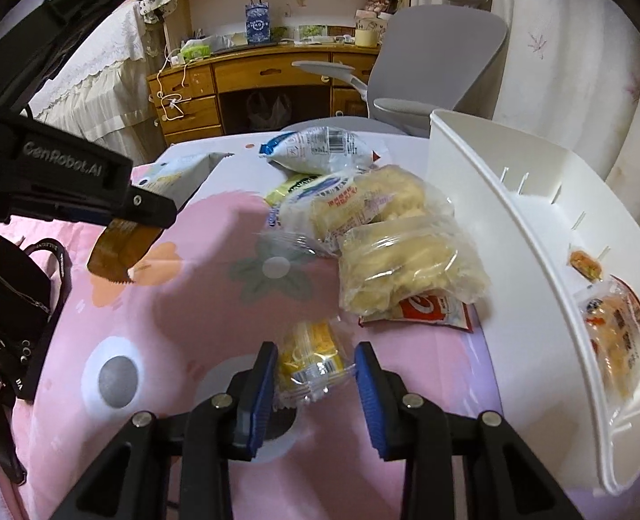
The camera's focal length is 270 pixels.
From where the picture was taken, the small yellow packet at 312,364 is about 106 mm away.
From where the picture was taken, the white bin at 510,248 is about 125 mm away.
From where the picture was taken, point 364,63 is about 865 mm away.
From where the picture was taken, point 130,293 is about 189 mm away.
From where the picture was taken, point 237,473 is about 110 mm away.
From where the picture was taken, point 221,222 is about 240 mm away.
